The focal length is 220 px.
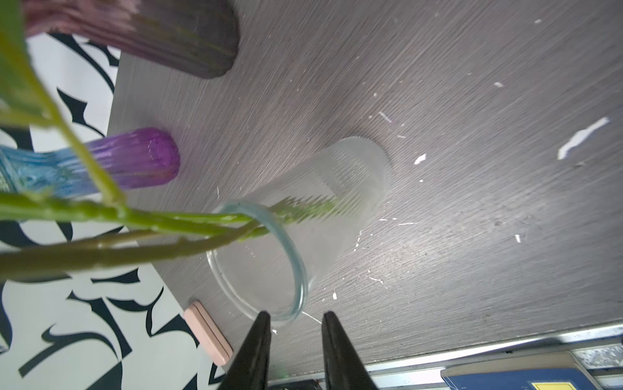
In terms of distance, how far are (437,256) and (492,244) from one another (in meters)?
0.053

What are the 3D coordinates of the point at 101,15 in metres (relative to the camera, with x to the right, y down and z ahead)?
(-0.173, -0.144, 0.187)

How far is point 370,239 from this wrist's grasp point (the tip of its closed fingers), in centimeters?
21.9

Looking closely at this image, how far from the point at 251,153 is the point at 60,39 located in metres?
0.401

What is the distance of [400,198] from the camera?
0.851 feet

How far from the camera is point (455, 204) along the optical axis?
23.3cm

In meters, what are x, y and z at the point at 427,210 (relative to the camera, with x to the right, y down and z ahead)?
(0.141, 0.015, 0.249)

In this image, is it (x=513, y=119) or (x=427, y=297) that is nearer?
(x=513, y=119)

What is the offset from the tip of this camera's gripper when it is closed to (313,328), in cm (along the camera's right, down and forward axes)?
(1.7, 17.9, 31.2)

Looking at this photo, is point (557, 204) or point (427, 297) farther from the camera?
point (427, 297)

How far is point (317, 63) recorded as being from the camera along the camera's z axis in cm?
25.9

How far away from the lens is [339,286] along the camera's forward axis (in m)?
0.346

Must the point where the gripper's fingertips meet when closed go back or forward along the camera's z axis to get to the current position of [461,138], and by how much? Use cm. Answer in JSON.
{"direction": "forward", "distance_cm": 11.9}

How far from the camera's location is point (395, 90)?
9.00 inches

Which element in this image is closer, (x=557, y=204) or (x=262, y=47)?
(x=557, y=204)

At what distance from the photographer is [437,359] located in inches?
11.82

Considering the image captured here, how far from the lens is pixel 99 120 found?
1.788 feet

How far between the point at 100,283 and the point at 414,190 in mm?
797

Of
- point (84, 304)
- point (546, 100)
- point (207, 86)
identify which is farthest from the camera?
point (84, 304)

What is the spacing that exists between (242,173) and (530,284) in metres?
0.390

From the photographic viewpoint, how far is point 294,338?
0.445 meters

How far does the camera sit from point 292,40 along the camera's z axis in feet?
0.869

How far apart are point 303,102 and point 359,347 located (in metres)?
0.264

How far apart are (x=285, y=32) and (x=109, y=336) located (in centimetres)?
77.4

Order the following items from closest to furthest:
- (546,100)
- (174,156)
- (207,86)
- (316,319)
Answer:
(546,100) < (207,86) < (316,319) < (174,156)

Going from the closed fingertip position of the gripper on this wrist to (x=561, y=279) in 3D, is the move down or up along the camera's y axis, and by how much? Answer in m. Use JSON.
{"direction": "down", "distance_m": 0.024}

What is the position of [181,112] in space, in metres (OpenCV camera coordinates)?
(-0.226, -0.143, 0.403)
